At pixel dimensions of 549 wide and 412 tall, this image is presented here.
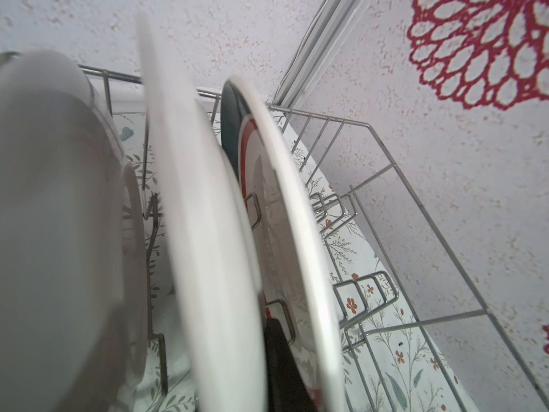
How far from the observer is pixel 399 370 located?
28.7 centimetres

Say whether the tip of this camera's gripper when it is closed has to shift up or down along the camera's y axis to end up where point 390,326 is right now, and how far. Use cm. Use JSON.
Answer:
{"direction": "down", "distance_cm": 9.7}

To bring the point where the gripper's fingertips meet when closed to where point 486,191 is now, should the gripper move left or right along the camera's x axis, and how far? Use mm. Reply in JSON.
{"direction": "right", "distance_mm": 275}

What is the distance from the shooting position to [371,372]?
0.267 m

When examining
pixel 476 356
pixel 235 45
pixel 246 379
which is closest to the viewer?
pixel 246 379

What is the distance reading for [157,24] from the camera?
25.8 cm

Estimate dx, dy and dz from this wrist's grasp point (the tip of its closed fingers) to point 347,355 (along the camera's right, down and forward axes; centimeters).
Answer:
(8.6, 10.3, 16.5)

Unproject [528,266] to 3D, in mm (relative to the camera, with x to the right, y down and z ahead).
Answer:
(302, 68, 302)

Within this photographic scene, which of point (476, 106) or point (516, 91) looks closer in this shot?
point (516, 91)

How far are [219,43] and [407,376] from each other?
0.471m

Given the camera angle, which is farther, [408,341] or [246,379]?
[408,341]

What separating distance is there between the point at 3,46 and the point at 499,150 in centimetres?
54.4

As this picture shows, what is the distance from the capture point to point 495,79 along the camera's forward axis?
0.927ft

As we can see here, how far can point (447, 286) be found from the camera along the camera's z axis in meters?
0.368

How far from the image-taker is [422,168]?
0.354 meters

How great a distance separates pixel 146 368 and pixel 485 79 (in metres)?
0.444

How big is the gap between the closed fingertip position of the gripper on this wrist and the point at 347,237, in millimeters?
288

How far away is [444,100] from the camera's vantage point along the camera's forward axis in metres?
0.318

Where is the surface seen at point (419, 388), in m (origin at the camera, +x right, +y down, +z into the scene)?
(0.168, 0.200, 0.288)

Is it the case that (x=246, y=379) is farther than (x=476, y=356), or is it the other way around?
(x=476, y=356)

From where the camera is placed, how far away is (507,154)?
0.291 meters

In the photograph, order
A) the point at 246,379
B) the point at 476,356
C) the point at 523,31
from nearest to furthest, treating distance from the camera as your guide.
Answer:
1. the point at 246,379
2. the point at 523,31
3. the point at 476,356

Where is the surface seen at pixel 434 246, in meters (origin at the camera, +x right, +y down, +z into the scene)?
(0.239, 0.056, 0.367)

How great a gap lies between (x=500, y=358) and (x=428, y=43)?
1.343 feet

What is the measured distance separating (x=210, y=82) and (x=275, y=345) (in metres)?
0.386

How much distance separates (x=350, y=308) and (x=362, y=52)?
0.358 metres

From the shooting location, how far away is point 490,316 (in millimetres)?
328
